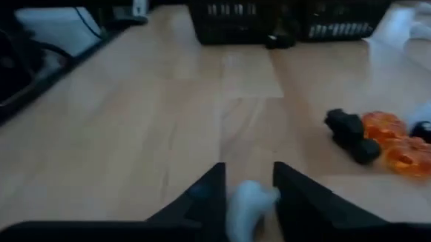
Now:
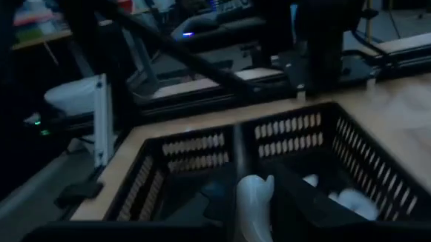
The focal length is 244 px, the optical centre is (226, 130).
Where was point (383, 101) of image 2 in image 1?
out of view
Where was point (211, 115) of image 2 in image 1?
out of view
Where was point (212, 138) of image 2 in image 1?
out of view
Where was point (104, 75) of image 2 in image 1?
out of view
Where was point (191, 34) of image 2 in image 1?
out of view
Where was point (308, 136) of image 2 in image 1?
out of view
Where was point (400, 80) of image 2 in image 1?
out of view
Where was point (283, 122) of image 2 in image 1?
out of view
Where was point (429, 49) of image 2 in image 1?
out of view
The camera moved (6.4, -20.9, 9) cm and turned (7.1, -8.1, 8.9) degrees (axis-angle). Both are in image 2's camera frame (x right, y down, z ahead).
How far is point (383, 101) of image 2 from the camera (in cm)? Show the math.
Match in image 1: out of view, so can't triangulate
Depth ≈ 34.4 cm
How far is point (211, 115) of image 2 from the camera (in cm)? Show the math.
Match in image 1: out of view, so can't triangulate
Depth ≈ 42.0 cm
